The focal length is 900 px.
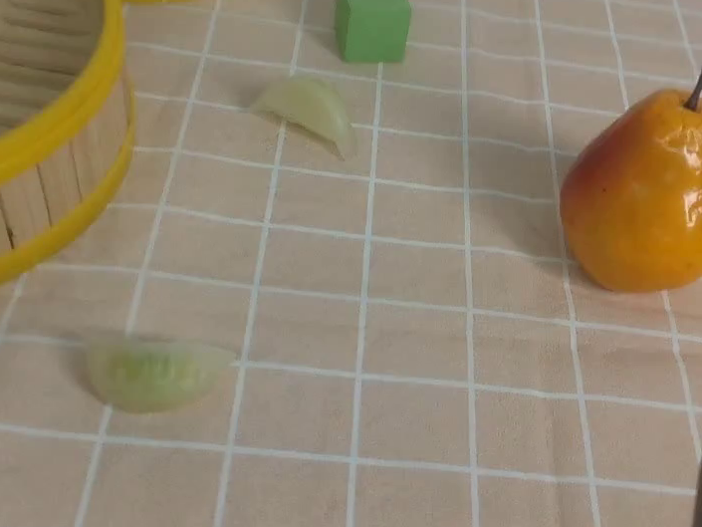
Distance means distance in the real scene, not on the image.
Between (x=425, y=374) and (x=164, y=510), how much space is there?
11.9 centimetres

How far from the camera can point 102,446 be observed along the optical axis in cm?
34.5

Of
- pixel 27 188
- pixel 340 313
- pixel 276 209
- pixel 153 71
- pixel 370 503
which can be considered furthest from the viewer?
pixel 153 71

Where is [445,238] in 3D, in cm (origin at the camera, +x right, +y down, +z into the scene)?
(4.5, -1.2, 43.1)

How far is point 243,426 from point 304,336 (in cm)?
5.0

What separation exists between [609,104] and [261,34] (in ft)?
0.66

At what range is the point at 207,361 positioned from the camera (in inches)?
13.97

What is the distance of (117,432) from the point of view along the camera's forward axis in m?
0.35

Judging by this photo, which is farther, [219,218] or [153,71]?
[153,71]

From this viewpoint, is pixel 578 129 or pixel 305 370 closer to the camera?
pixel 305 370

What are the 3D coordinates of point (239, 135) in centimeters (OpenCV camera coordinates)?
(-5.6, -6.4, 46.3)

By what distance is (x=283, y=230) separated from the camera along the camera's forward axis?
16.71 inches

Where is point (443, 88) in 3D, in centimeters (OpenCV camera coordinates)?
(5.2, -9.7, 50.4)

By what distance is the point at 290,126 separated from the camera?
472 mm

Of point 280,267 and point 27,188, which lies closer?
point 27,188

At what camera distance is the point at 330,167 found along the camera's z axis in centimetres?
45.5

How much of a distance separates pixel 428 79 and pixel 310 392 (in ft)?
0.71

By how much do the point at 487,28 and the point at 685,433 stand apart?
0.925 ft

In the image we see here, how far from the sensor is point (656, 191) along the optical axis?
0.37 metres

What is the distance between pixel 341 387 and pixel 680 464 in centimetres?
14.3

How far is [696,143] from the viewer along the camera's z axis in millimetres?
368

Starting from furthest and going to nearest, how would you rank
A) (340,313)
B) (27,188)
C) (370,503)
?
(340,313) → (27,188) → (370,503)

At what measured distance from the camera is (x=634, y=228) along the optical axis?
1.245 feet
